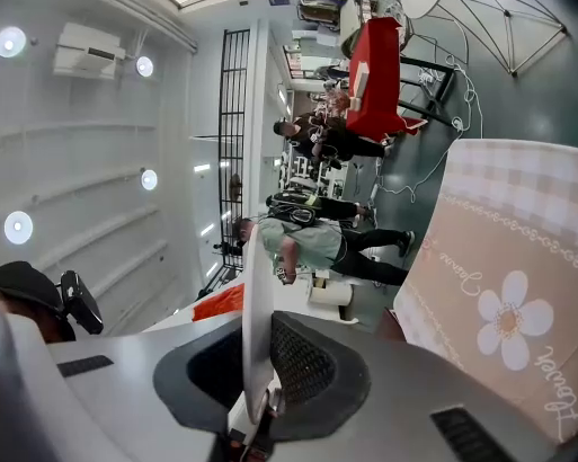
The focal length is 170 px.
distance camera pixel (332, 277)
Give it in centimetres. About 329.5 cm.
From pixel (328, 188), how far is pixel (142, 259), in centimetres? About 686.8 cm.
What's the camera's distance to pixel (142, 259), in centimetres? About 469.6 cm.
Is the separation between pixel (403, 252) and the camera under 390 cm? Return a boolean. True
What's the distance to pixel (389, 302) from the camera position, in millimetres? About 1630 mm.
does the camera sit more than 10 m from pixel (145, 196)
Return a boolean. False
